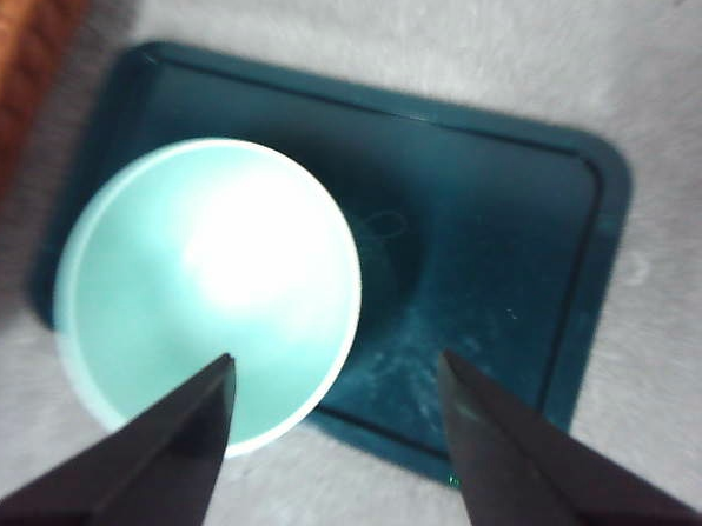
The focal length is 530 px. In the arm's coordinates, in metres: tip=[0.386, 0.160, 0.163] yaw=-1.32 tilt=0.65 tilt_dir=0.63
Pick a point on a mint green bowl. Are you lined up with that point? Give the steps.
Mint green bowl: pixel (213, 248)
Going straight down, the gripper lands at: (407, 367)
Offset right in the picture ≈ -0.092 m
Offset up in the picture ≈ 0.056 m
Picture right, in the arm's axes = (cos(yaw), sin(yaw)) = (cos(-1.32), sin(-1.32)) = (0.248, -0.969)
Picture up, in the arm's axes = (-sin(yaw), cos(yaw)) = (0.969, 0.248)
Move = offset right × picture right + offset up × picture up = -0.092 × (0.248, -0.969) + 0.056 × (0.969, 0.248) = (0.031, 0.103) m
Target = tip + move = (0.386, 0.160) + (0.031, 0.103) = (0.417, 0.263) m
Distance to move = √(0.031² + 0.103²) = 0.108 m
Lined up (within 0.02 m)? 0.108 ≥ 0.02, so no
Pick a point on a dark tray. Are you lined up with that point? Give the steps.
Dark tray: pixel (485, 217)
Going straight down, the gripper lands at: (407, 367)
Offset right in the picture ≈ 0.038 m
Offset up in the picture ≈ 0.068 m
Picture right, in the arm's axes = (cos(yaw), sin(yaw)) = (cos(-1.32), sin(-1.32)) = (0.248, -0.969)
Picture up, in the arm's axes = (-sin(yaw), cos(yaw)) = (0.969, 0.248)
Move = offset right × picture right + offset up × picture up = 0.038 × (0.248, -0.969) + 0.068 × (0.969, 0.248) = (0.075, -0.020) m
Target = tip + move = (0.386, 0.160) + (0.075, -0.020) = (0.461, 0.140) m
Distance to move = √(0.075² + (-0.020)²) = 0.078 m
Lined up (within 0.02 m)? 0.078 ≥ 0.02, so no
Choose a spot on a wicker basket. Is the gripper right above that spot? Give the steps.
Wicker basket: pixel (33, 17)
Going straight down, the gripper lands at: (407, 367)
Offset right in the picture ≈ -0.170 m
Offset up in the picture ≈ 0.164 m
Picture right, in the arm's axes = (cos(yaw), sin(yaw)) = (cos(-1.32), sin(-1.32)) = (0.248, -0.969)
Picture up, in the arm's axes = (-sin(yaw), cos(yaw)) = (0.969, 0.248)
Move = offset right × picture right + offset up × picture up = -0.170 × (0.248, -0.969) + 0.164 × (0.969, 0.248) = (0.117, 0.205) m
Target = tip + move = (0.386, 0.160) + (0.117, 0.205) = (0.503, 0.365) m
Distance to move = √(0.117² + 0.205²) = 0.236 m
Lined up (within 0.02 m)? 0.236 ≥ 0.02, so no
